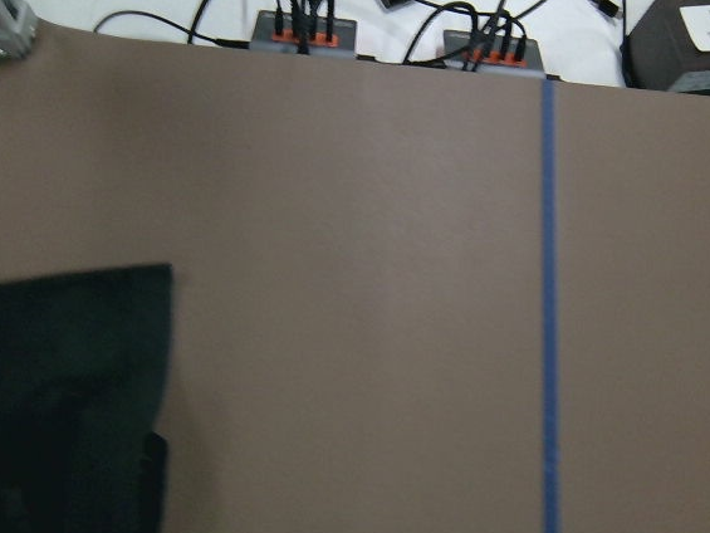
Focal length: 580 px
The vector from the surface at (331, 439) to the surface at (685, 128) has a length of 350 mm.
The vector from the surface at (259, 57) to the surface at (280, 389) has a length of 240 mm.
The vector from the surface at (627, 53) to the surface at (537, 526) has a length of 461 mm.
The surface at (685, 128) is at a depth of 437 mm.
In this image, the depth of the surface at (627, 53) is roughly 570 mm.
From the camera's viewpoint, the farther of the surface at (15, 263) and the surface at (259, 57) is the surface at (259, 57).
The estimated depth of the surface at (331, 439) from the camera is 351 mm.
